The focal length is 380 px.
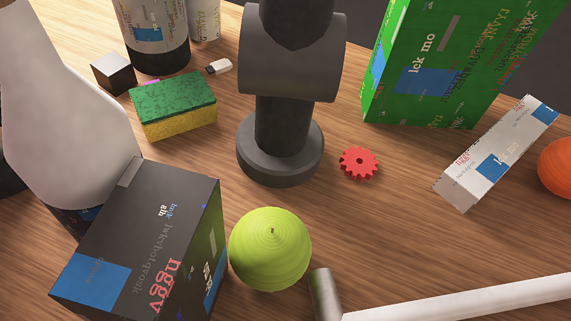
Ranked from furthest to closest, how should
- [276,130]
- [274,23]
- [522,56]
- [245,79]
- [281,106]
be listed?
[522,56], [276,130], [281,106], [245,79], [274,23]

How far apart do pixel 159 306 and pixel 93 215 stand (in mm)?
101

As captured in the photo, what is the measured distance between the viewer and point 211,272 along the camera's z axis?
0.310 meters

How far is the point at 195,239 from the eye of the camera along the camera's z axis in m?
0.236

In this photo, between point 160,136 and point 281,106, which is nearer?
point 281,106

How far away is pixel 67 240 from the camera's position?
0.398 metres

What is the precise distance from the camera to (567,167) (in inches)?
17.37

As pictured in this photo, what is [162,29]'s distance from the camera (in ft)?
1.606

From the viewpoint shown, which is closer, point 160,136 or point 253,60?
point 253,60

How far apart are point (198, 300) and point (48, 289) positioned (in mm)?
182

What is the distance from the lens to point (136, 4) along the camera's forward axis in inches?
17.87

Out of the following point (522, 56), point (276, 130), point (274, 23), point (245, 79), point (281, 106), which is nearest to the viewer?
point (274, 23)

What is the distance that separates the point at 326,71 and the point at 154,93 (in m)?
0.247

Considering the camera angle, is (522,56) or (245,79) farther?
(522,56)

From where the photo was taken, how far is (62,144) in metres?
0.219

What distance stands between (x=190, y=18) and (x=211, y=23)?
3.0 centimetres

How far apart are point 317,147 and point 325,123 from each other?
8.0 centimetres

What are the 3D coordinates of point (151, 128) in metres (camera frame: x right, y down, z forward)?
(-0.160, -0.039, 0.458)

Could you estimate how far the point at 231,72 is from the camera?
56.4 cm

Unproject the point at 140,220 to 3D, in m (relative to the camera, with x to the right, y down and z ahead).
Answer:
(-0.088, 0.036, 0.232)

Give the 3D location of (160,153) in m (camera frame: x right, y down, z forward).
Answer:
(-0.154, -0.009, 0.471)

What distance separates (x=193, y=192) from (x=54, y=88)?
9.7cm

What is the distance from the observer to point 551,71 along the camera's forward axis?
1.607 meters
